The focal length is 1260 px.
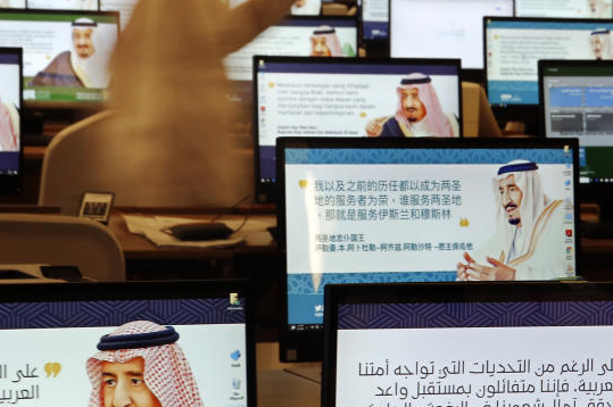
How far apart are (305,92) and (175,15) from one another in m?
0.74

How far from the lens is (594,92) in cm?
460

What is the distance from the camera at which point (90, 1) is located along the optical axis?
8.38m

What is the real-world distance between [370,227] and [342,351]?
1195mm

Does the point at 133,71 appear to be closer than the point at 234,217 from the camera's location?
Yes

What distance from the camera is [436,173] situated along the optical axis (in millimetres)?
2709

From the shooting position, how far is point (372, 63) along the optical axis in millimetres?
4344

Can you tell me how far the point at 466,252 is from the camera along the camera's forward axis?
275 cm

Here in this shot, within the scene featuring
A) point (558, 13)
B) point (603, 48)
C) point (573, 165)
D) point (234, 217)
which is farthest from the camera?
point (558, 13)

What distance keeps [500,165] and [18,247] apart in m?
1.24

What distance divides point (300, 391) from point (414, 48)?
451 centimetres

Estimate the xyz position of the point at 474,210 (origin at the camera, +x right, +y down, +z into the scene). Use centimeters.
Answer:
(36, 2, 274)

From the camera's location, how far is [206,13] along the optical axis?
3.75m

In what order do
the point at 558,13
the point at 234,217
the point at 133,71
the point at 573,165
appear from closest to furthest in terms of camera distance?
the point at 573,165, the point at 133,71, the point at 234,217, the point at 558,13

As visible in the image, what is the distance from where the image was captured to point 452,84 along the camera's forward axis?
14.7ft

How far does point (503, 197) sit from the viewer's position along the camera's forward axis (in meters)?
2.77

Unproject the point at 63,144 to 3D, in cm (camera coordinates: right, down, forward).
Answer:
(-87, -21, 448)

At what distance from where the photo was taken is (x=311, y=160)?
2.64 metres

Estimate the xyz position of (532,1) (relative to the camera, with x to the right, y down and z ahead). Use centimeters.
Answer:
(151, -135, 848)

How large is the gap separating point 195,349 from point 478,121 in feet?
13.9

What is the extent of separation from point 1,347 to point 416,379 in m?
0.48

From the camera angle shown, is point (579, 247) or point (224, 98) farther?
point (224, 98)
